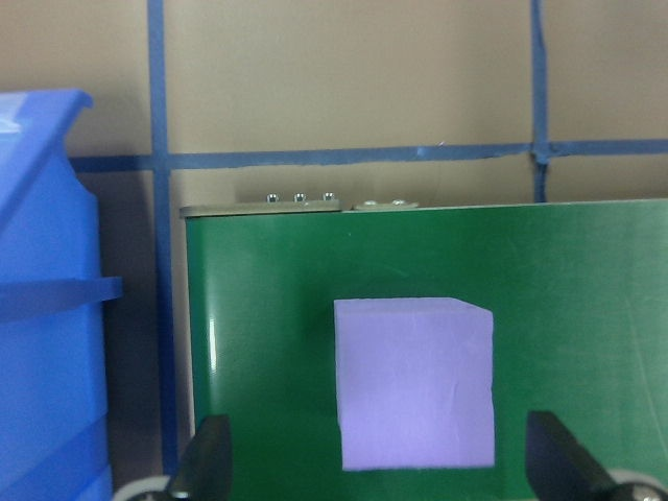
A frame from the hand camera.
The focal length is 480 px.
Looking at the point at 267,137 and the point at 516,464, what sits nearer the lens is the point at 516,464.
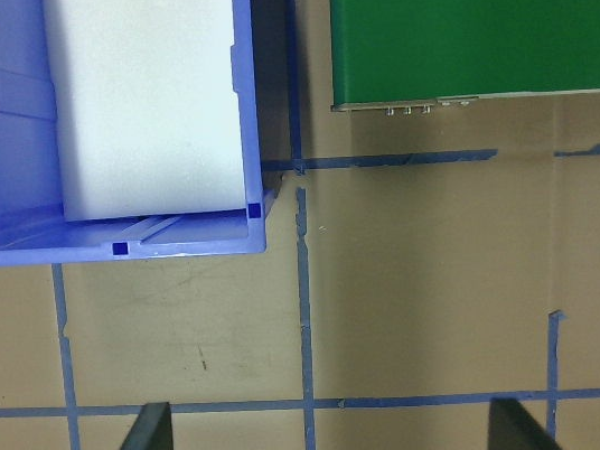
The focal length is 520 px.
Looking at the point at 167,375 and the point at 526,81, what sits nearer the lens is the point at 526,81.
